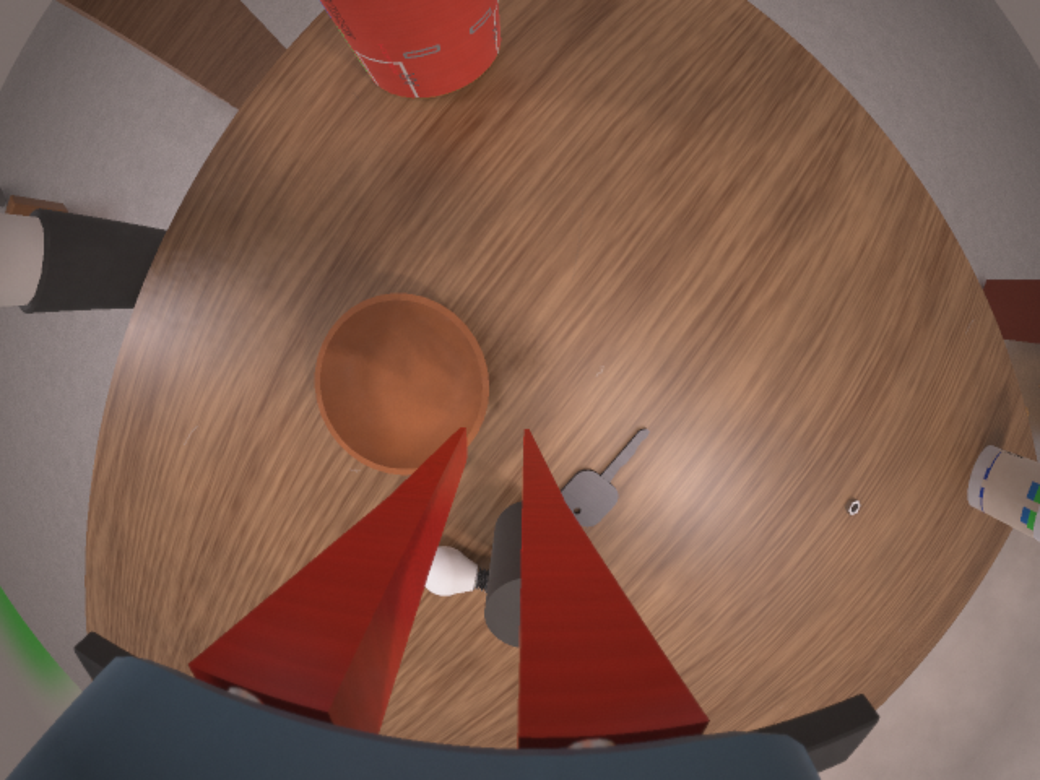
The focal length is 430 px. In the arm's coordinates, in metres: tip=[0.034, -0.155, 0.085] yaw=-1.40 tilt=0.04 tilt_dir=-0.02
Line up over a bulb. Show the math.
Bulb: pixel (455, 574)
Going straight down, the gripper lands at: (501, 414)
Gap right in the picture: about -0.020 m
Gap up in the picture: about -0.078 m
Picture right, in the arm's axes = (cos(yaw), sin(yaw)) = (cos(-1.40), sin(-1.40)) = (0.170, -0.985)
Picture up, in the arm's axes = (-sin(yaw), cos(yaw)) = (0.985, 0.170)
Move = gap right * picture right + gap up * picture up = -0.020 * (0.170, -0.985) + (-0.078) * (0.985, 0.170) = (-0.080, 0.006) m
Target = tip + move = (0.034, -0.155) + (-0.080, 0.006) = (-0.046, -0.149) m
Distance to move = sqrt((-0.080)^2 + 0.006^2) = 0.080 m
Lined up before the move (within 0.02 m)? 0.080 >= 0.02, so no
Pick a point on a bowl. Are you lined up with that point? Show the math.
Bowl: pixel (400, 381)
Going straight down, the gripper lands at: (501, 414)
Gap right in the picture: about -0.049 m
Gap up in the picture: about 0.016 m
Picture right, in the arm's axes = (cos(yaw), sin(yaw)) = (cos(-1.40), sin(-1.40)) = (0.170, -0.985)
Picture up, in the arm's axes = (-sin(yaw), cos(yaw)) = (0.985, 0.170)
Move = gap right * picture right + gap up * picture up = -0.049 * (0.170, -0.985) + 0.016 * (0.985, 0.170) = (0.007, 0.051) m
Target = tip + move = (0.034, -0.155) + (0.007, 0.051) = (0.041, -0.104) m
Distance to move = sqrt(0.007^2 + 0.051^2) = 0.051 m
Lined up (within 0.02 m)? 0.051 >= 0.02, so no
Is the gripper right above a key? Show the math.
Key: pixel (598, 486)
Going straight down, the gripper lands at: (501, 414)
Gap right in the picture: about 0.051 m
Gap up in the picture: about -0.035 m
Picture right, in the arm's axes = (cos(yaw), sin(yaw)) = (cos(-1.40), sin(-1.40)) = (0.170, -0.985)
Picture up, in the arm's axes = (-sin(yaw), cos(yaw)) = (0.985, 0.170)
Move = gap right * picture right + gap up * picture up = 0.051 * (0.170, -0.985) + (-0.035) * (0.985, 0.170) = (-0.026, -0.056) m
Target = tip + move = (0.034, -0.155) + (-0.026, -0.056) = (0.008, -0.211) m
Distance to move = sqrt((-0.026)^2 + (-0.056)^2) = 0.062 m
Lined up (within 0.02 m)? 0.062 >= 0.02, so no
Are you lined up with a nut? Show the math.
Nut: pixel (852, 506)
Going straight down, the gripper lands at: (501, 414)
Gap right in the picture: about 0.228 m
Gap up in the picture: about -0.057 m
Picture right, in the arm's axes = (cos(yaw), sin(yaw)) = (cos(-1.40), sin(-1.40)) = (0.170, -0.985)
Picture up, in the arm's axes = (-sin(yaw), cos(yaw)) = (0.985, 0.170)
Move = gap right * picture right + gap up * picture up = 0.228 * (0.170, -0.985) + (-0.057) * (0.985, 0.170) = (-0.017, -0.234) m
Target = tip + move = (0.034, -0.155) + (-0.017, -0.234) = (0.017, -0.389) m
Distance to move = sqrt((-0.017)^2 + (-0.234)^2) = 0.235 m
Lined up (within 0.02 m)? 0.235 >= 0.02, so no
